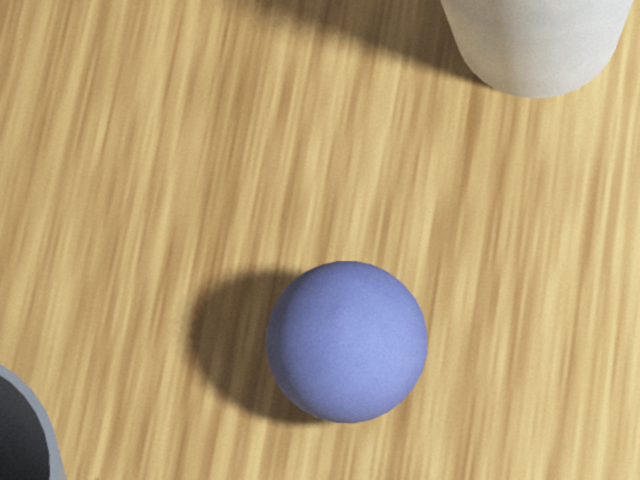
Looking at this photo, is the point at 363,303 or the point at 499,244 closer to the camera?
the point at 363,303

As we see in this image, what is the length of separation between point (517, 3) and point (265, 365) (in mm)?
163

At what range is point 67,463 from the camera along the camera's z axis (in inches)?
31.15

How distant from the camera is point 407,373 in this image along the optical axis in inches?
29.64

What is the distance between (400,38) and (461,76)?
0.029 meters

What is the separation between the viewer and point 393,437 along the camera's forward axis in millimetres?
784

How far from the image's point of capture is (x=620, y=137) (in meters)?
0.822

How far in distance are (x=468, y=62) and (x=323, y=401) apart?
157 mm

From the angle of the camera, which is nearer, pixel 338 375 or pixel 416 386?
pixel 338 375

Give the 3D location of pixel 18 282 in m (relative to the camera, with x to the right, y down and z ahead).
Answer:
(-0.112, 0.016, 0.821)

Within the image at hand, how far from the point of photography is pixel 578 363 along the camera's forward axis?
2.587ft

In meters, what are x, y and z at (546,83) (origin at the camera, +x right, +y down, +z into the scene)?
(0.084, -0.058, 0.816)

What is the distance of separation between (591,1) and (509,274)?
112 mm

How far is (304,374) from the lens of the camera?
747 mm

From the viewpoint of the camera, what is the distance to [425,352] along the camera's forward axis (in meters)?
0.763

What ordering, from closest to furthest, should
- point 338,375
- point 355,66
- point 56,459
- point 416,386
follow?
point 56,459
point 338,375
point 416,386
point 355,66

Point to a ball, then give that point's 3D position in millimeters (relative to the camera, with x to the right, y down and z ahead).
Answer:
(346,342), at (9, 35, 741)

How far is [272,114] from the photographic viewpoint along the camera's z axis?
0.840 meters
